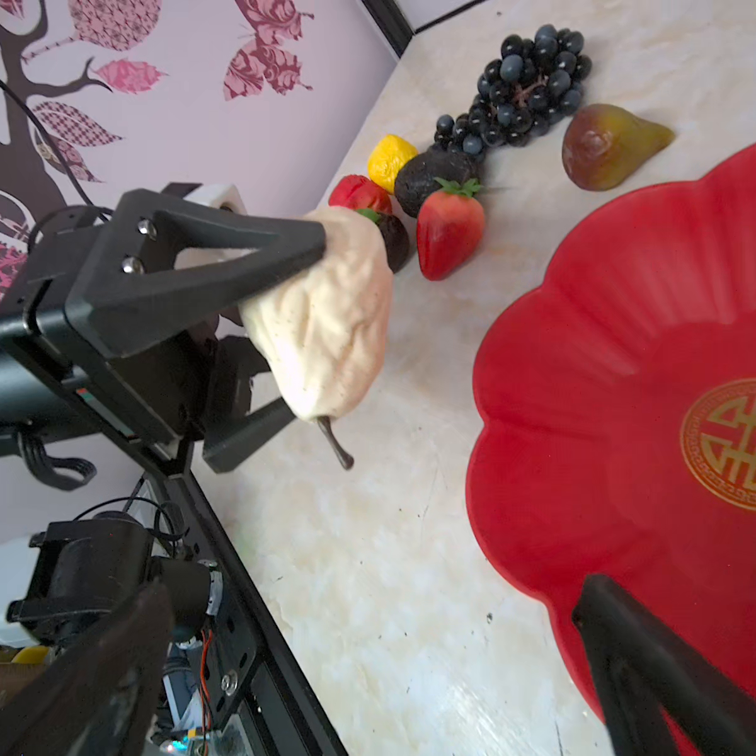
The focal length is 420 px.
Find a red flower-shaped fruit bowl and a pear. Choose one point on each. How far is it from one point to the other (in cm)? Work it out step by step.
Red flower-shaped fruit bowl: at (736, 379), depth: about 21.4 cm
Pear: at (610, 140), depth: about 28.0 cm
Gap across the image: about 14.8 cm
Depth gap = 28.0 - 21.4 = 6.6 cm
Total distance = sqrt(gap across the image^2 + depth gap^2) = sqrt(14.8^2 + 6.6^2) = 16.2 cm
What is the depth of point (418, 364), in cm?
37.1
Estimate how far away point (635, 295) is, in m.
0.247
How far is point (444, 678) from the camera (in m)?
0.249
